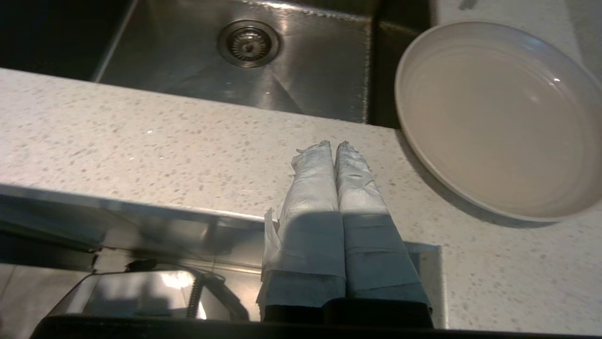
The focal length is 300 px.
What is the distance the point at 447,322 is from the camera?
0.707 feet

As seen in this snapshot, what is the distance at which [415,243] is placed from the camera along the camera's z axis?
0.240 m

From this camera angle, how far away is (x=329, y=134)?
27.0 cm

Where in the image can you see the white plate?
(493, 117)

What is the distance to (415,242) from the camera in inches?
9.43
